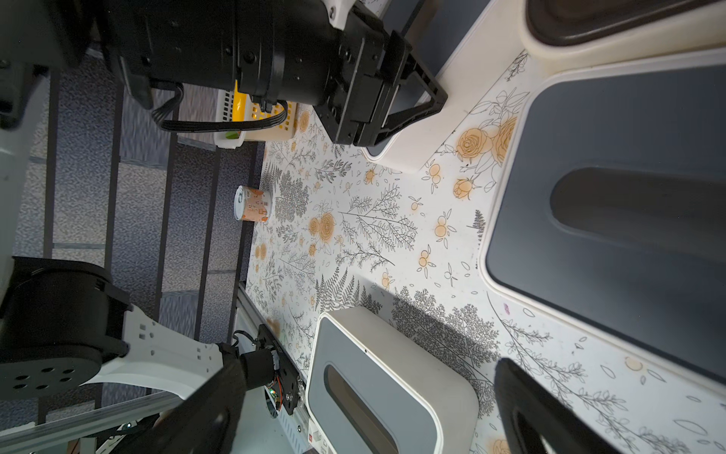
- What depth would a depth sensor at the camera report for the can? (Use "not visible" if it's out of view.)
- The depth of the can is 57.4 centimetres.
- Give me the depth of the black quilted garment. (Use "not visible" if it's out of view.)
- not visible
